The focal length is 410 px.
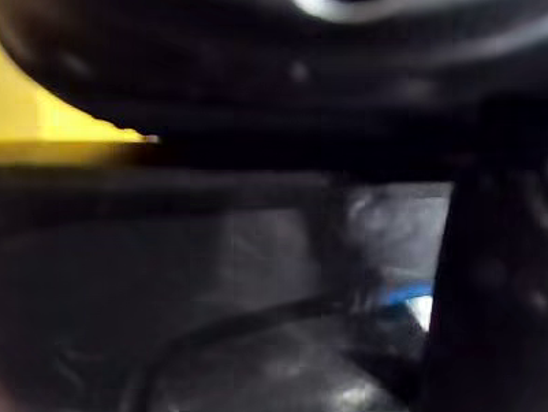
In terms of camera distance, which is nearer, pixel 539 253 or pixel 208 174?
pixel 539 253

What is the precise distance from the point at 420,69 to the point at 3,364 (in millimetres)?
72

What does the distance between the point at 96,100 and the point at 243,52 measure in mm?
23

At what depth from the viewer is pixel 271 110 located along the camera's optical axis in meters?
0.055

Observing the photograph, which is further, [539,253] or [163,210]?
[163,210]

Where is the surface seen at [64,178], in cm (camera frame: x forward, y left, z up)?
(6.3, 2.8, 0.3)

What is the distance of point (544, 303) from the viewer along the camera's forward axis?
0.041 meters

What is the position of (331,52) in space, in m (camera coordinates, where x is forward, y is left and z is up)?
(0.047, -0.006, 0.017)

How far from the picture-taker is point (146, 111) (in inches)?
2.38

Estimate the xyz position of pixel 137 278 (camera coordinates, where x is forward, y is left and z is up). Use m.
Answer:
(0.065, 0.020, -0.011)

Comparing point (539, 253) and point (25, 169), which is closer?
point (539, 253)

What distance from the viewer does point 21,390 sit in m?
0.067

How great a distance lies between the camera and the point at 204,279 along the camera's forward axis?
6.5 cm

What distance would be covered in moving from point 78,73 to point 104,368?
0.043 metres

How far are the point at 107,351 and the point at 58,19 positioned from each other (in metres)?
0.045

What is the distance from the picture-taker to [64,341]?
6.6 centimetres

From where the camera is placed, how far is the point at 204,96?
0.183 feet

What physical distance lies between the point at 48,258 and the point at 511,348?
0.212 feet

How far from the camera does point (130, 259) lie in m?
0.064

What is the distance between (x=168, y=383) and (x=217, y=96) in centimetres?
4.6

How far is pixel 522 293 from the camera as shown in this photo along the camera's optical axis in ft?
0.142
